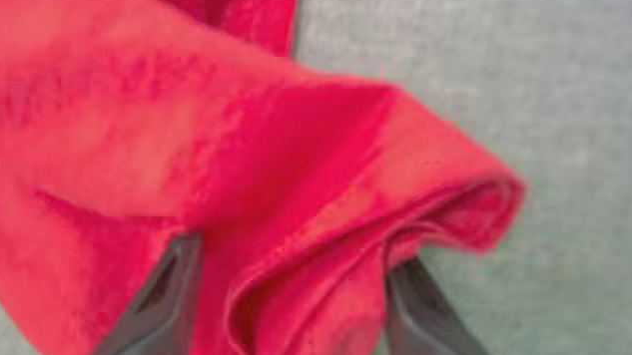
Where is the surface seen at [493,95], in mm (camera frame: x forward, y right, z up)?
(116, 40, 19)

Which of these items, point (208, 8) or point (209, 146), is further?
point (208, 8)

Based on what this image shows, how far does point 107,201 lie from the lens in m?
0.11

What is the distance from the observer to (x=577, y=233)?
114mm

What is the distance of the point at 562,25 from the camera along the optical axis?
4.57 inches

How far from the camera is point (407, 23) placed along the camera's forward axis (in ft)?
0.40

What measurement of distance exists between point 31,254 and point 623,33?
0.500 ft

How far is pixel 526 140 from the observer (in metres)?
0.11

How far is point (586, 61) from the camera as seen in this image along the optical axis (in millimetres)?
114

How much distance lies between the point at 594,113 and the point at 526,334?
53 millimetres

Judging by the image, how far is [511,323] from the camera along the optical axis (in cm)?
11.8

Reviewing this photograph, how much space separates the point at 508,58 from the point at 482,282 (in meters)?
0.05

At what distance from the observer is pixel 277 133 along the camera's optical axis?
10.5cm

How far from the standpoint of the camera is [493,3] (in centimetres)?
11.9

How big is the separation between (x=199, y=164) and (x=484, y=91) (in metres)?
0.07

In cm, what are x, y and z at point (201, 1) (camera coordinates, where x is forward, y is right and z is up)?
(12.7, -3.0, 4.5)

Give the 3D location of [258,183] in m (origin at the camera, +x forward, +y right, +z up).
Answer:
(0.107, -0.013, -0.001)

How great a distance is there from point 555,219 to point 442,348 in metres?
0.05
